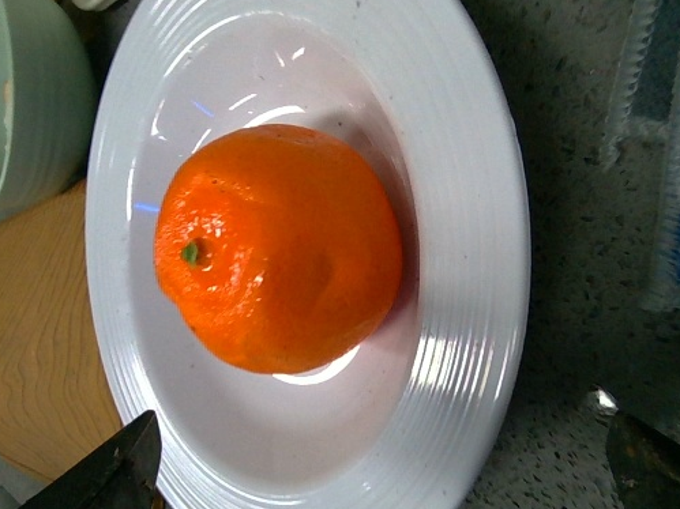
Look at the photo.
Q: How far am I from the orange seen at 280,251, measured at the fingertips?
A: The gap is 5.2 cm.
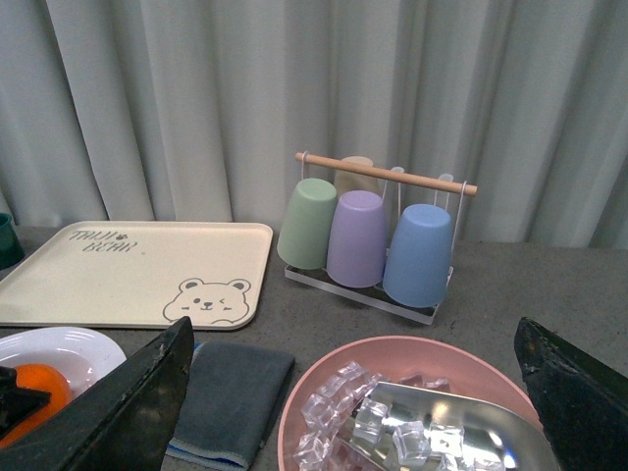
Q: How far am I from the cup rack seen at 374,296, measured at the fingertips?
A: The gap is 45.0 cm.
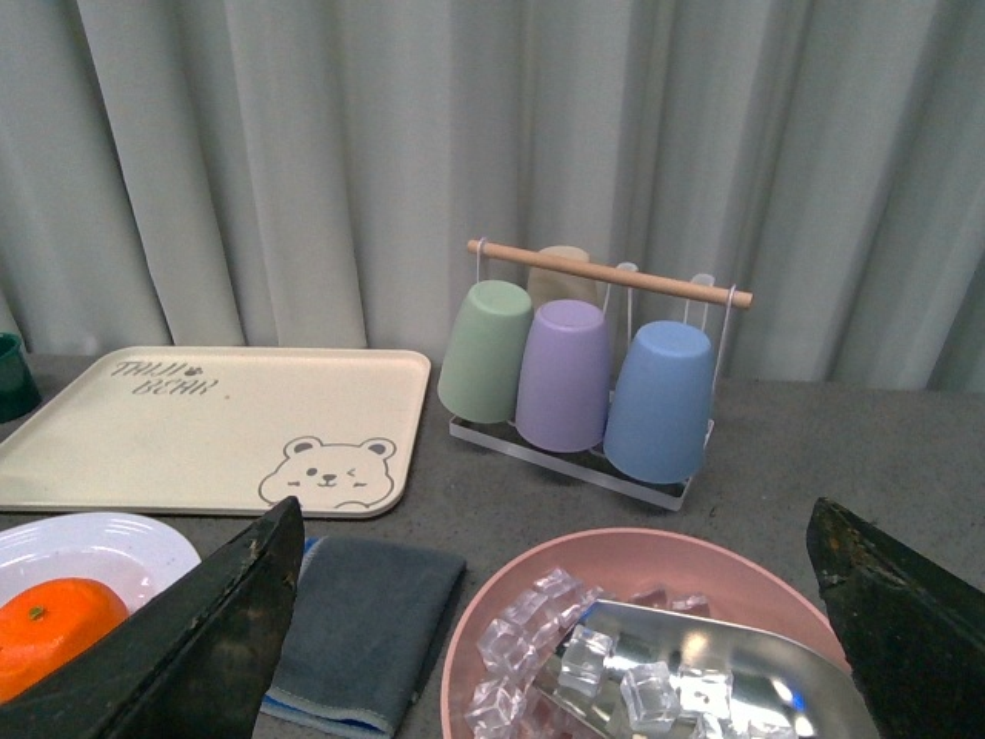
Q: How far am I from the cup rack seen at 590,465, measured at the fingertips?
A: The gap is 44.8 cm.
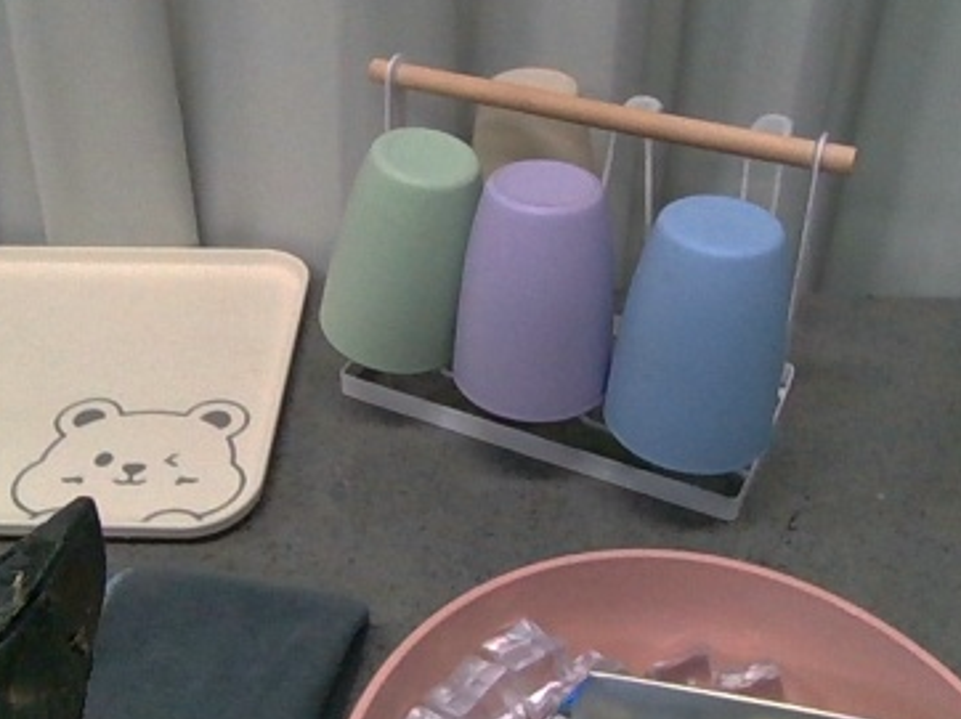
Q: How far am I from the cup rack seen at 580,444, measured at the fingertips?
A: The gap is 44.9 cm.
